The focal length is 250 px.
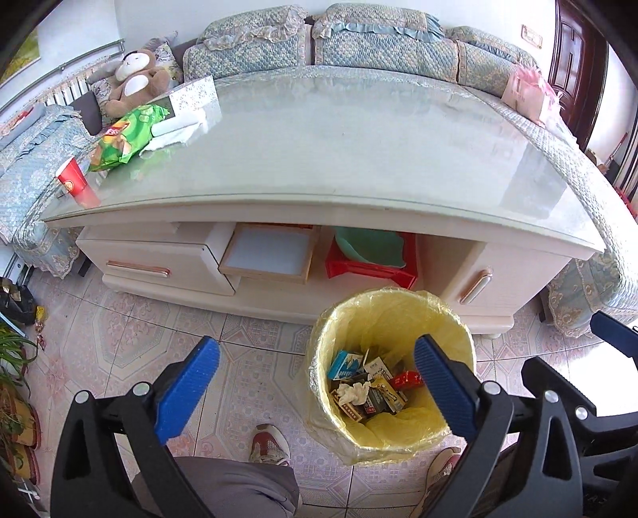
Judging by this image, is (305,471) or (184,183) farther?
(305,471)

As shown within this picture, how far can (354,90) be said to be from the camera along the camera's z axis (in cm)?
51.4

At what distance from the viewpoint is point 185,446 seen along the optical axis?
17.76 inches

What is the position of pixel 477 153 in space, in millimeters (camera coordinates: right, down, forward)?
(274, -195, 313)

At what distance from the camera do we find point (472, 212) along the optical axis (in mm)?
233

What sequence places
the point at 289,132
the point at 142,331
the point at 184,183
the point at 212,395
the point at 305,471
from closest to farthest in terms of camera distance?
the point at 184,183 → the point at 289,132 → the point at 305,471 → the point at 212,395 → the point at 142,331

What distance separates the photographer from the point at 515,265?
335 millimetres

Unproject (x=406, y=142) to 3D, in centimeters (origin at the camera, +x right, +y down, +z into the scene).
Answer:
(13.8, -19.4, 32.1)

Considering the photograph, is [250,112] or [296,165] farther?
[250,112]

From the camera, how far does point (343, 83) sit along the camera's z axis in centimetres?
57.3

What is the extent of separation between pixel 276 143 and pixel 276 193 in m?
0.125

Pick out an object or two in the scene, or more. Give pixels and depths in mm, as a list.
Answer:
- bin (351, 314): 381 mm

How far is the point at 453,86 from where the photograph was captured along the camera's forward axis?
93.5 centimetres

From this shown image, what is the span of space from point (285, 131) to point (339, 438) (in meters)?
0.453

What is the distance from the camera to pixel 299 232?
0.548 m

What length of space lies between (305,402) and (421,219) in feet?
0.902

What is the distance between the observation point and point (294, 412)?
0.519 m

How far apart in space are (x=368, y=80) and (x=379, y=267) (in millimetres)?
626
